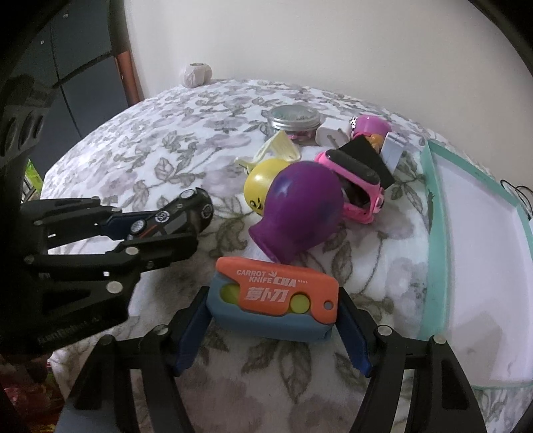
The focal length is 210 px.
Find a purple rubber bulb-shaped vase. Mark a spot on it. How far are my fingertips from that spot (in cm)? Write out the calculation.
Where the fingertips would meet: pixel (271, 291), depth ≈ 12.9 cm
Purple rubber bulb-shaped vase: pixel (304, 200), depth ≈ 11.5 cm
Forward = object depth - fingertip depth = 11.5 - 12.9 = -1.4 cm
Right of the fingertips ≈ 1.8 cm
Down from the fingertips ≈ -5.6 cm
Distance = sqrt(forward^2 + right^2 + down^2) = sqrt((-1.4)^2 + 1.8^2 + (-5.6)^2) = 6.0 cm
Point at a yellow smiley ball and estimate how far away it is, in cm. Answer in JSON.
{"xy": [258, 182], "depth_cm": 14.1}
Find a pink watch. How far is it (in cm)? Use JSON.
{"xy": [363, 191], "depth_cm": 14.3}
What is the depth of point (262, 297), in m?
0.101
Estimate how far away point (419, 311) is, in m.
0.113
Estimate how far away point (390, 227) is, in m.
0.157
